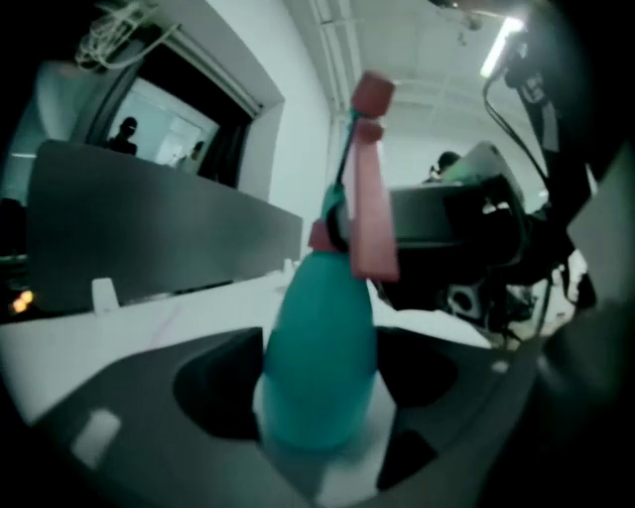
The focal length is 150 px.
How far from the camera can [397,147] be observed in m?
1.676

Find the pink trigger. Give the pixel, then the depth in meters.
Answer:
(369, 203), 0.044 meters

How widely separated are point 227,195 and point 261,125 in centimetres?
76.1

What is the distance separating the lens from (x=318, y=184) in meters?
1.443

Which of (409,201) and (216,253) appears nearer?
(409,201)

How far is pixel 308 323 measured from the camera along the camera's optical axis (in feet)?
0.202

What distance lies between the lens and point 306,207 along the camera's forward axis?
1.194m

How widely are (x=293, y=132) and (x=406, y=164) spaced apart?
1.623 m

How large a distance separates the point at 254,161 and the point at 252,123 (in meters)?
0.318

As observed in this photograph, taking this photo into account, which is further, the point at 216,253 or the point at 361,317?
the point at 216,253

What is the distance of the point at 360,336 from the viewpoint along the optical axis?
0.207 ft

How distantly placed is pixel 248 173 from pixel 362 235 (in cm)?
92.8

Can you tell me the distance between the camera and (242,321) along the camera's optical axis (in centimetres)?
21.1

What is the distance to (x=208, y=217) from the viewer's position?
28.2 cm

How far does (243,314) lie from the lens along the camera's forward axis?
9.21 inches

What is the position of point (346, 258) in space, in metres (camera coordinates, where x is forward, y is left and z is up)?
(0.077, -0.014, -0.002)

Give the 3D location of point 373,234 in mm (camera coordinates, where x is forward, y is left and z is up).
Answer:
(43, -16, 6)

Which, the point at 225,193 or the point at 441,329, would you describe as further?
the point at 225,193
